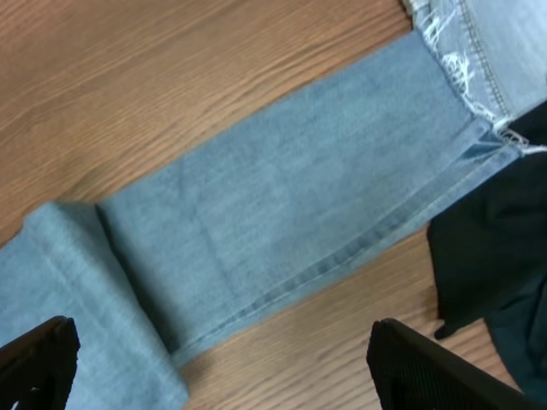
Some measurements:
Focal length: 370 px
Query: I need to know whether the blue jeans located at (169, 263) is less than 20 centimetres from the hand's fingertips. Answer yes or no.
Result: No
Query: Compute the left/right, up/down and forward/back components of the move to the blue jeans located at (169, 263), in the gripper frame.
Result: Left: 5.9 centimetres / down: 15.3 centimetres / forward: 26.4 centimetres
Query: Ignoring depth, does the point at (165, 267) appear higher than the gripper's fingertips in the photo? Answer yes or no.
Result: Yes
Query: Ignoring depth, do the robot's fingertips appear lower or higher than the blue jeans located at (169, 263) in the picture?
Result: Lower
